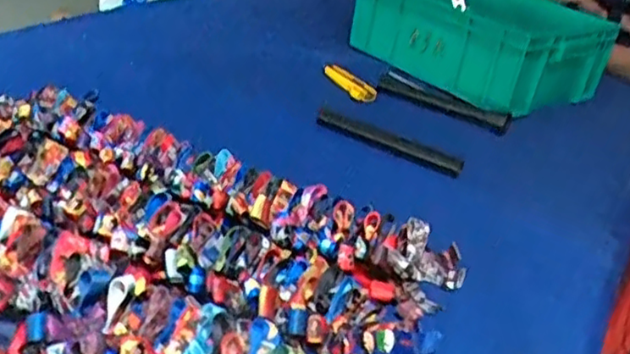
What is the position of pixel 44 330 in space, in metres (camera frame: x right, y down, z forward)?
(-0.204, 0.116, 0.484)

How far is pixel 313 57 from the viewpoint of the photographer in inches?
44.48

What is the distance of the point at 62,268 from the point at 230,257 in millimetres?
145

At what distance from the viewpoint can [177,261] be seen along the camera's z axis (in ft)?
1.815

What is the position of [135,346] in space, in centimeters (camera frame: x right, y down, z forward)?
(-12.9, 12.2, 46.2)

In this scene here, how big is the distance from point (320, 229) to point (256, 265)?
101mm

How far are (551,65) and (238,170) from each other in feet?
1.956

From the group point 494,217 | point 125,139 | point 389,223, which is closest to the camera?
point 389,223

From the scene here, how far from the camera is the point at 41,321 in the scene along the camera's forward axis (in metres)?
0.488

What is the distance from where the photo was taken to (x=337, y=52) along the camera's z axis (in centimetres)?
113.0

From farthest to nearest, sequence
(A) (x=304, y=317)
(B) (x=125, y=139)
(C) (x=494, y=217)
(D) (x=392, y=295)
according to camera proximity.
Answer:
(C) (x=494, y=217) > (B) (x=125, y=139) > (D) (x=392, y=295) > (A) (x=304, y=317)

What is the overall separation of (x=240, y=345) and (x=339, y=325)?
3.92 inches

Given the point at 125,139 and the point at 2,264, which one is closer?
the point at 2,264

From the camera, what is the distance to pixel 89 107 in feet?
2.629

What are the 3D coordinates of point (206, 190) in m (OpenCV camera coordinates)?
(-0.113, 0.014, 0.666)

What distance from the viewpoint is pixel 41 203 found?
62.9 centimetres

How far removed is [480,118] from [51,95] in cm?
60.8

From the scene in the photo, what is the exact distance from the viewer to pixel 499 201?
88.7 cm

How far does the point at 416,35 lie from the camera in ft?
3.992

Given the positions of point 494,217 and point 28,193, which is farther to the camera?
point 494,217

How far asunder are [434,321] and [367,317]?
0.063 meters

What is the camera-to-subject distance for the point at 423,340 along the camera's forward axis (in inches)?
21.71

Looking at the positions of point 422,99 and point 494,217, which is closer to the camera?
point 494,217
